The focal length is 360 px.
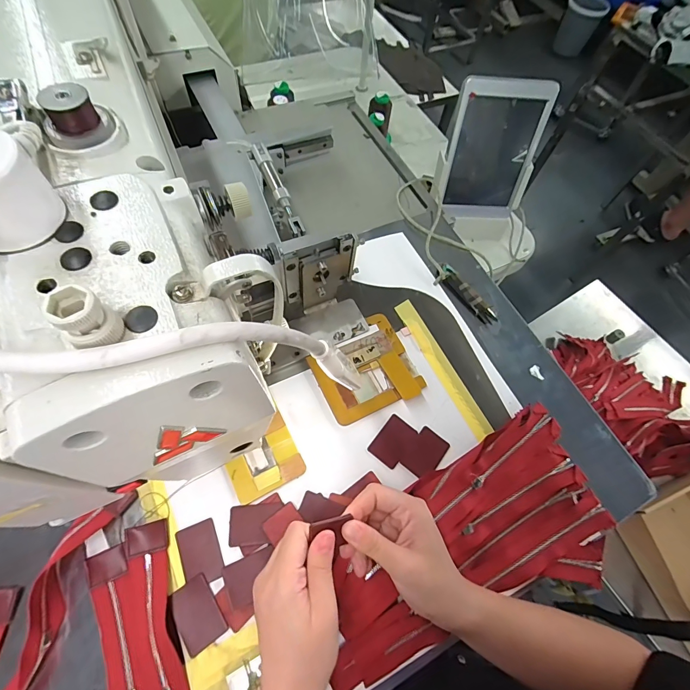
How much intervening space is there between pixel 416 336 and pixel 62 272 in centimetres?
36.8

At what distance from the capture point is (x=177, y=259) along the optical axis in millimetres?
168

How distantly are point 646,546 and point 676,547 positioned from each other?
0.384ft

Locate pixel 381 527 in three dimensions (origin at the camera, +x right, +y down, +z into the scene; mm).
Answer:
(31, 156, 310)

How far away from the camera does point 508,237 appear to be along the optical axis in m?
0.72

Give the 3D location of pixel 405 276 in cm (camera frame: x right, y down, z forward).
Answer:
(8.3, -9.5, 50.5)

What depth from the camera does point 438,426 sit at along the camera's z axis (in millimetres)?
411

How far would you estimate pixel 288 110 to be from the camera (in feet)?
2.17

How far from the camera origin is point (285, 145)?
52.0cm

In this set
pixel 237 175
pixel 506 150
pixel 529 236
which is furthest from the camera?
pixel 529 236

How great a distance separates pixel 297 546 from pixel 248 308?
9.89 inches

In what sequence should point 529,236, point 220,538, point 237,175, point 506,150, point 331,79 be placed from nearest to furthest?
point 220,538 < point 237,175 < point 506,150 < point 529,236 < point 331,79

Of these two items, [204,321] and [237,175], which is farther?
[237,175]

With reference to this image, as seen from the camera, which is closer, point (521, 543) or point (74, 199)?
point (74, 199)

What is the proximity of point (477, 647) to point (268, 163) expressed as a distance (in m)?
0.52

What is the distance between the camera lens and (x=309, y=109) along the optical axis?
665 millimetres

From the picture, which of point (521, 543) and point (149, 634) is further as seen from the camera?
point (521, 543)

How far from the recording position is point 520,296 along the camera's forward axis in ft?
4.86

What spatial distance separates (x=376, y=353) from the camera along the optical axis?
43.5 cm

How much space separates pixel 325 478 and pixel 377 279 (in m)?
0.26

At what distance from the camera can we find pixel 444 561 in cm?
28.8

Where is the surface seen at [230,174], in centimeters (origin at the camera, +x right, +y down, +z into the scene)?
(-12.7, -19.0, 40.5)

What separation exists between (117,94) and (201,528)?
13.84 inches
